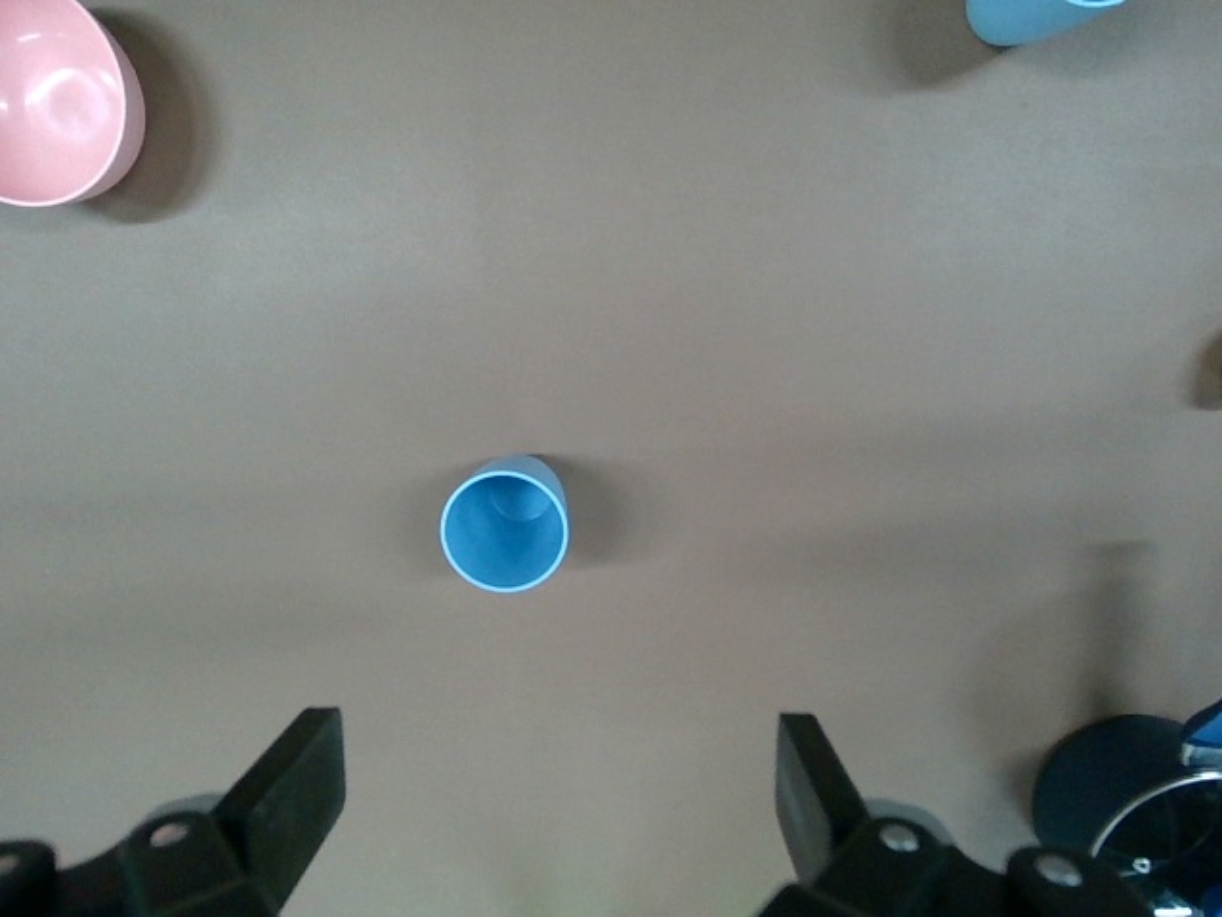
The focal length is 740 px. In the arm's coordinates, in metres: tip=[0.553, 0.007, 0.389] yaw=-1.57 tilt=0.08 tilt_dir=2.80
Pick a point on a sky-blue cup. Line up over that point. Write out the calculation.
Sky-blue cup: at (506, 516)
Spot straight below the gripper: (610, 441)
Gap right in the image ≈ -0.078 m
Gap up in the image ≈ -0.056 m
Image right, in the arm's axes = (cos(yaw), sin(yaw)) = (cos(-1.57), sin(-1.57)) = (0.001, -1.000)
Image up, in the arm's axes = (-sin(yaw), cos(yaw)) = (1.000, 0.001)
Move = gap right × image right + gap up × image up = -0.078 × (0.001, -1.000) + (-0.056) × (1.000, 0.001) = (-0.056, 0.078) m
Target = tip + move = (0.553, 0.007) + (-0.056, 0.078) = (0.497, 0.085) m
Distance to move = √((-0.056)² + 0.078²) = 0.096 m
Lined up already (within 0.02 m)? 0.096 ≥ 0.02, so no
